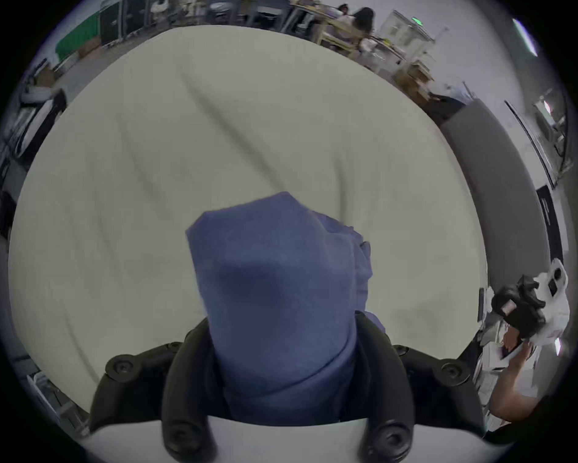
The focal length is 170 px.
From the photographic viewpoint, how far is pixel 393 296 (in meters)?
0.249

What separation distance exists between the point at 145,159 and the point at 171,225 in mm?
118

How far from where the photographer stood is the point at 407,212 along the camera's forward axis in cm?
32.1

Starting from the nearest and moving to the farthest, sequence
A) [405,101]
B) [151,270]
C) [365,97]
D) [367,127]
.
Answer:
[151,270], [367,127], [365,97], [405,101]

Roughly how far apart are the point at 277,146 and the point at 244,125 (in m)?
0.069

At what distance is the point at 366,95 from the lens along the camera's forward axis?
0.464 metres

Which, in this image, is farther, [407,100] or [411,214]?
[407,100]

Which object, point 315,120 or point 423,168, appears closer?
point 315,120

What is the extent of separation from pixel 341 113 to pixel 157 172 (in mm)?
402

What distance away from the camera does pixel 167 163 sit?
19.0cm

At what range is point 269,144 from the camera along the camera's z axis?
0.817 feet

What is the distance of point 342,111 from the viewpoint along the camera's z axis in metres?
0.355

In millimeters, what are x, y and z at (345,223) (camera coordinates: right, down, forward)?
(84, -12, 253)

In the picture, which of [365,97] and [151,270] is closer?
[151,270]

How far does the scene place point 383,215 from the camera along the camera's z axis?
0.946 ft

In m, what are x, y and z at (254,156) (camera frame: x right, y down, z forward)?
(-0.051, -0.109, 0.234)

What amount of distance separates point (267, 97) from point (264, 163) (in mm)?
179

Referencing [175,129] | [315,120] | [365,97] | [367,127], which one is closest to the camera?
[175,129]

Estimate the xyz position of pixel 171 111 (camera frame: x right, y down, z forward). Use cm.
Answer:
(-20.6, -20.9, 21.0)

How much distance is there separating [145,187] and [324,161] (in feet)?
0.904

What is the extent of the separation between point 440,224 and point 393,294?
1.063 ft

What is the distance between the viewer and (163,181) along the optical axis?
18.2 centimetres

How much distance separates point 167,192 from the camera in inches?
7.16
